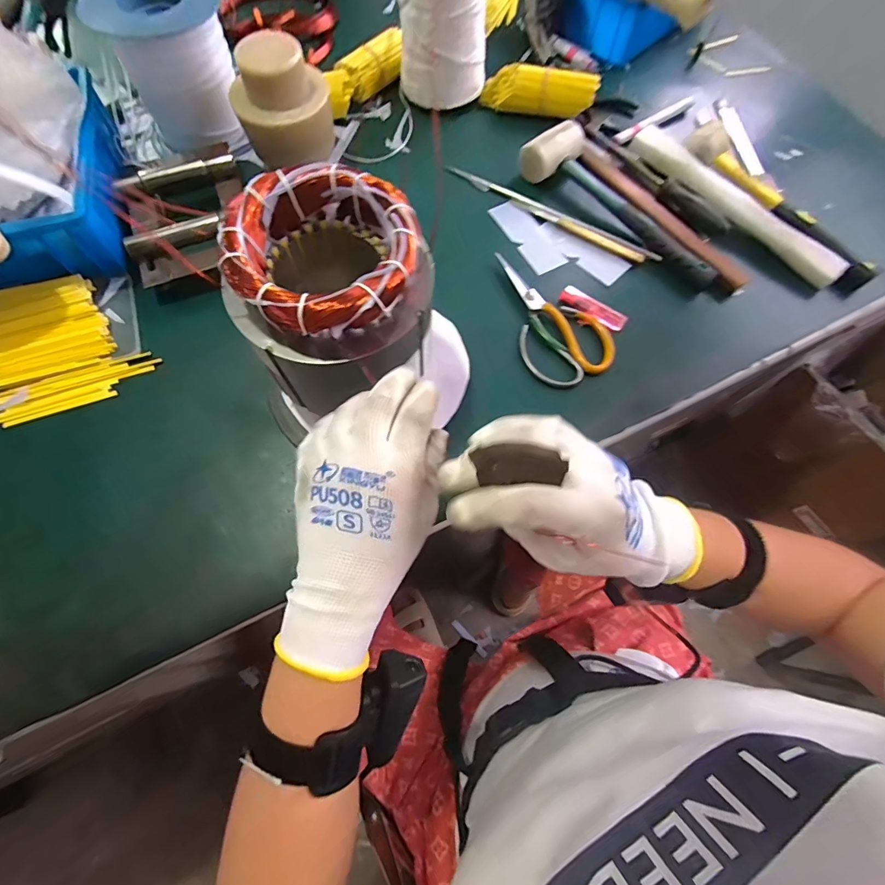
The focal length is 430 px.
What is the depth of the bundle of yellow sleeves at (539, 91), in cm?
59.8
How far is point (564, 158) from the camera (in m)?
0.508
